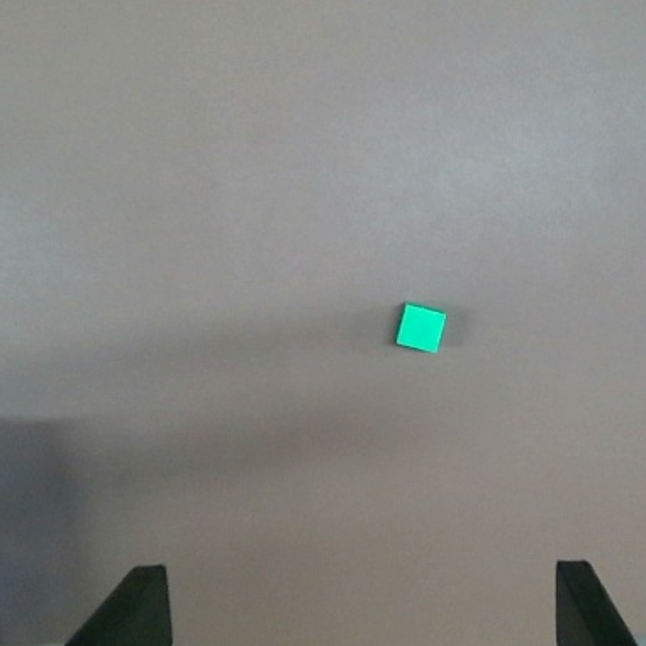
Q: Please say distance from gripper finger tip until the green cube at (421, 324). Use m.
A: Looks like 0.416 m.
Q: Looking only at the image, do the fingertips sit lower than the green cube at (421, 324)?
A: Yes.
